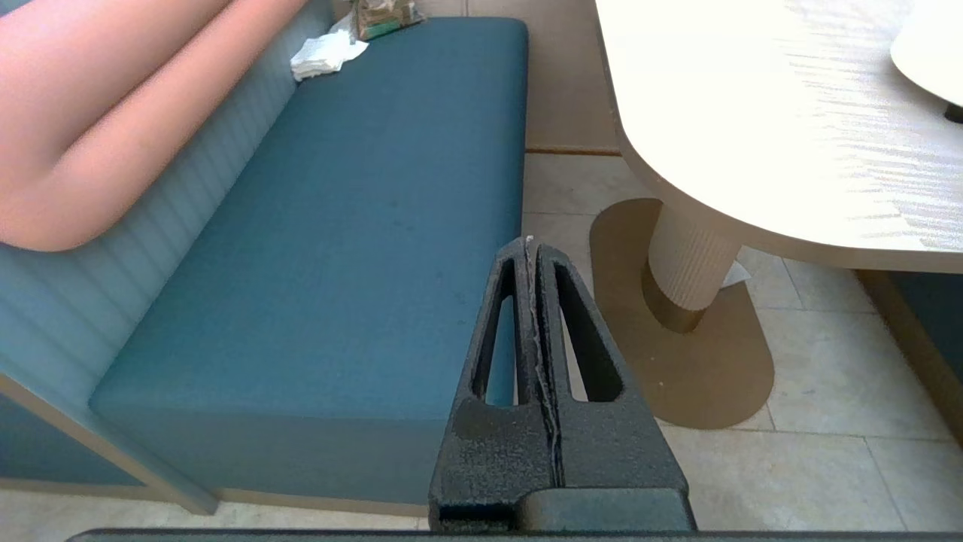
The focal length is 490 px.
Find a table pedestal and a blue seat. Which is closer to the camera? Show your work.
Table pedestal: pixel (687, 332), depth ≈ 116.0 cm
Blue seat: pixel (279, 382), depth ≈ 60.6 cm
Comparison: 60.6 < 116.0
Closer: blue seat
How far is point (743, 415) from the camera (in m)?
1.02
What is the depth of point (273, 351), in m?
0.64
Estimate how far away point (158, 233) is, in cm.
71.2
